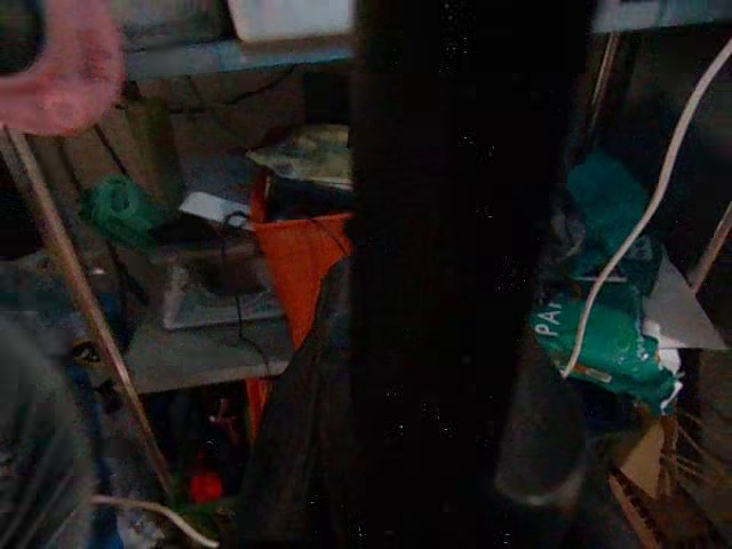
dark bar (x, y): (459, 229)
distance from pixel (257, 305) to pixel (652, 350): 50.8 cm.
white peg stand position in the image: White peg stand not visible.
